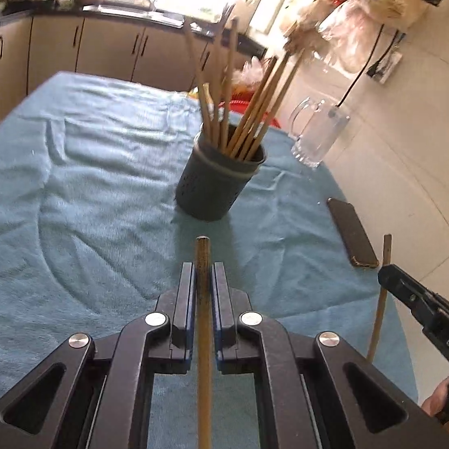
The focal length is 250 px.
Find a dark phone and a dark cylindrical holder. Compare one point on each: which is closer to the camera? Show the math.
Dark phone: at (360, 250), depth ≈ 38.8 cm
Dark cylindrical holder: at (213, 179), depth ≈ 26.9 cm
Compare the depths: 26.9 < 38.8
Answer: dark cylindrical holder
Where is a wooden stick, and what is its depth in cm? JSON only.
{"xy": [378, 318], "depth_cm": 16.4}
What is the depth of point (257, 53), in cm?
127.7
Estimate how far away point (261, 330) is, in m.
0.067
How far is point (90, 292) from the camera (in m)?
0.202
